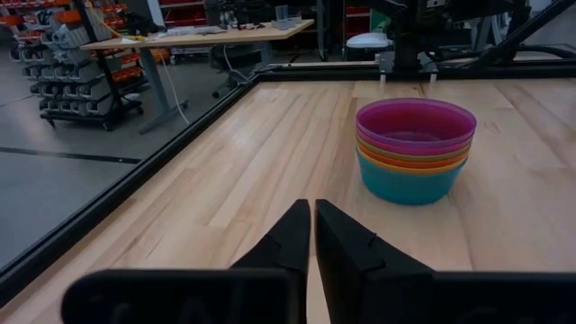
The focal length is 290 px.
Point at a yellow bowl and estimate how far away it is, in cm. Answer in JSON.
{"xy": [410, 171], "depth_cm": 28.3}
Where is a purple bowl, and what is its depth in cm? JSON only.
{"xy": [415, 122], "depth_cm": 35.6}
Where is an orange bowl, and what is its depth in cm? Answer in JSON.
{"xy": [382, 158], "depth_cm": 29.3}
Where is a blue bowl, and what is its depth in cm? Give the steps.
Position in the image: (407, 189)
Endpoints: (362, 176), (452, 184)
Span in the image = sqrt((452 - 362)^2 + (184 - 176)^2) = 90 px
True span ≈ 9.3 cm
Distance from the camera = focal length * true span / span in the image = 290 * 9.3 / 90 = 30.0 cm
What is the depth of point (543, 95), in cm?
52.1
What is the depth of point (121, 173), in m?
2.337
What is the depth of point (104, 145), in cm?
281.7
